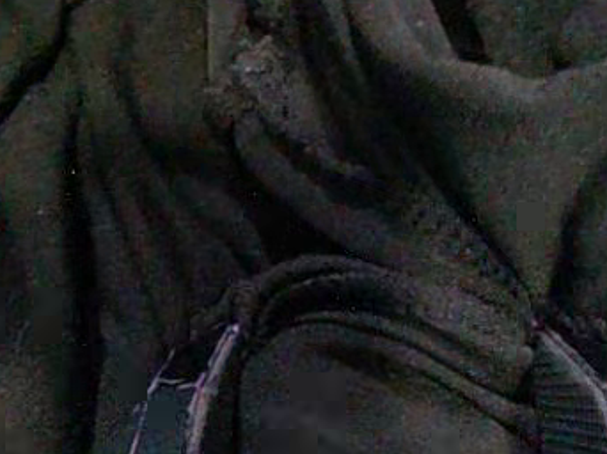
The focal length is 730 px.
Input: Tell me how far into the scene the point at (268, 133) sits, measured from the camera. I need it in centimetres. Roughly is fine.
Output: 12 centimetres
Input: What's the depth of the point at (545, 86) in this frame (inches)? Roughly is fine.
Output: 4 inches
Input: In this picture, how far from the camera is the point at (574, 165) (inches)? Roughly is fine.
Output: 4 inches
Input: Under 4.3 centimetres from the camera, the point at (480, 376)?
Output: no
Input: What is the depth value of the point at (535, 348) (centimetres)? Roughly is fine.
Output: 10 centimetres
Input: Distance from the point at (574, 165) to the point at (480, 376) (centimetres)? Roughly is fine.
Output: 3 centimetres
